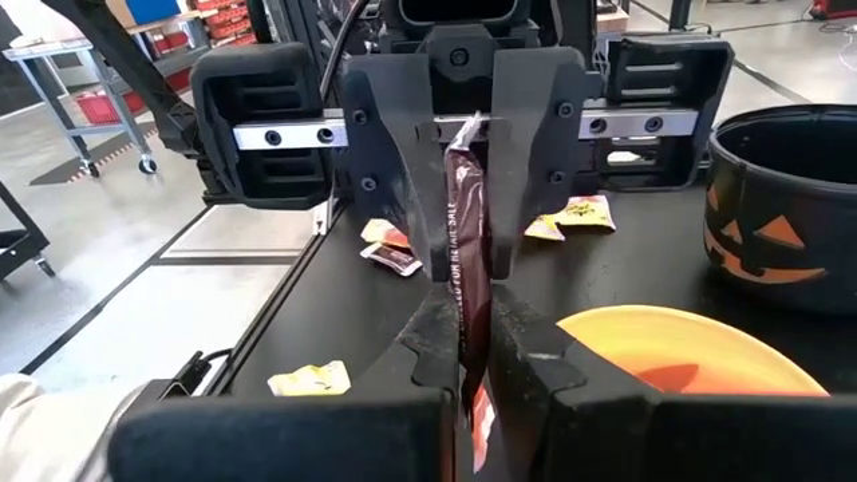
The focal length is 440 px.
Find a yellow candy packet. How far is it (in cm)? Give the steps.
Pixel: (316, 380)
Edge pixels: (272, 389), (347, 375)
Size in the image = √((347 - 272)² + (389 - 375)²) = 76 px
Physical size ≈ 6.6 cm
Distance = focal length × physical size / size in the image = 440 × 6.6 / 76 = 38.2 cm
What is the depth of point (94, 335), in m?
1.83
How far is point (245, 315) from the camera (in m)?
1.78
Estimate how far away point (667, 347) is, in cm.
26.2
